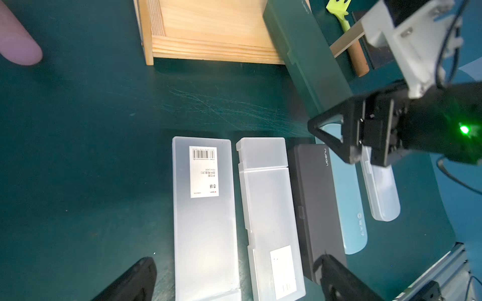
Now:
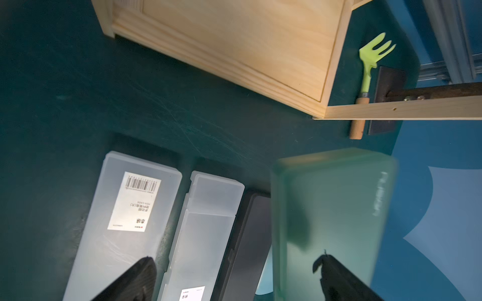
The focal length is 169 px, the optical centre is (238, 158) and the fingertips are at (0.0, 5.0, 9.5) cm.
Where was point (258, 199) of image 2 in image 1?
[301, 147]
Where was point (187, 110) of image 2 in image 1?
[215, 97]
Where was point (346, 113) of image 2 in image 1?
[339, 46]
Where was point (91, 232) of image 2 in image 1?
[179, 203]
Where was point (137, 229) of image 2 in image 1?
[212, 194]
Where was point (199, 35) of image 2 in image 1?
[204, 37]
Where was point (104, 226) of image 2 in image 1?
[188, 195]
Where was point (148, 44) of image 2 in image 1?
[175, 54]
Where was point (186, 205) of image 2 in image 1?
[242, 169]
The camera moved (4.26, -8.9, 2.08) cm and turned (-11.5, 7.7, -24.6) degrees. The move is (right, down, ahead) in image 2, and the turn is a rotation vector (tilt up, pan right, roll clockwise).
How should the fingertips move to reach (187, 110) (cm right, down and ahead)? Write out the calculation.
Match in image 1: (215, 97)
Lens distortion: small
With the camera's turn undone = (215, 97) rotated by (11.5, -7.7, 24.6) degrees = (227, 45)
Disparity in y = 45 - 110 = -65 px
Pixels from centre = 45 - 158 = -113 px
Depth = (focal length * move down - pixels from centre * move ahead) / disparity = (169 * (-8.9) - (-113) * 2.08) / (-65) = (-1504.1 - (-235.04)) / (-65) = -1269.06 / (-65) = 19.5 cm
Right of the camera ≈ -5.9 cm
Down from the camera ≈ -5.1 cm
Offset = (right, down, depth) - fingertips = (-5.9, -5.1, 19.5) - (0.0, 5.0, 9.5) = (-5.9, -10.1, 10.0) cm
Is that point where the fingertips would close? no
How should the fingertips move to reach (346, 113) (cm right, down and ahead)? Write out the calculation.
Match in image 1: (339, 46)
Lens distortion: small, but non-square pixels can throw off triangulation
Depth by eye ≈ 25.1 cm
Right of the camera ≈ 16.0 cm
Down from the camera ≈ -6.2 cm
Offset = (right, down, depth) - fingertips = (16.0, -6.2, 25.1) - (0.0, 5.0, 9.5) = (16.0, -11.2, 15.6) cm
Is that point where the fingertips would close? no
